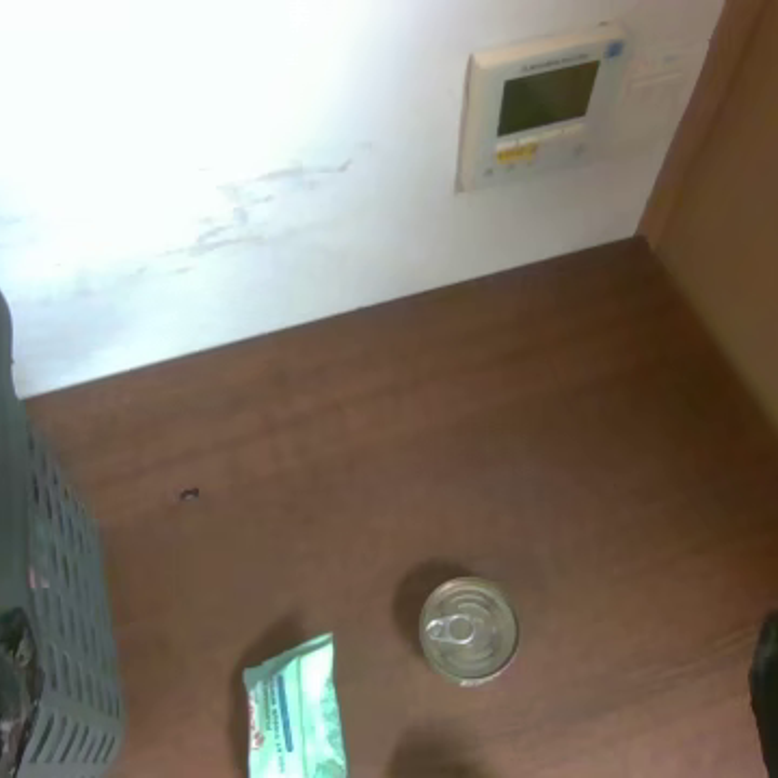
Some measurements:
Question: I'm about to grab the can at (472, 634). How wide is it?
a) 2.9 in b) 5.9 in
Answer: a

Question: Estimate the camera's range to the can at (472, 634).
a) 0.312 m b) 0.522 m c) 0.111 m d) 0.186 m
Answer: b

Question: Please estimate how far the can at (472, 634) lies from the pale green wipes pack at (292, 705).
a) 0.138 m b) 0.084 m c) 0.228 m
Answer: a

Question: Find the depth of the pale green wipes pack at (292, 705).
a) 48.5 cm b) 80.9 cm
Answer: a

